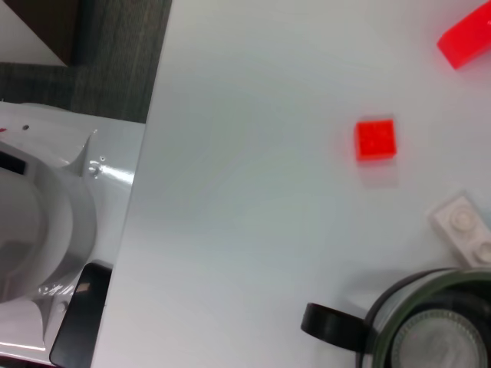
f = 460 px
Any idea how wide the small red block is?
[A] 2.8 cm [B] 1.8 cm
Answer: B
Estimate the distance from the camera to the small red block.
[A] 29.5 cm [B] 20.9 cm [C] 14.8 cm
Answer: B
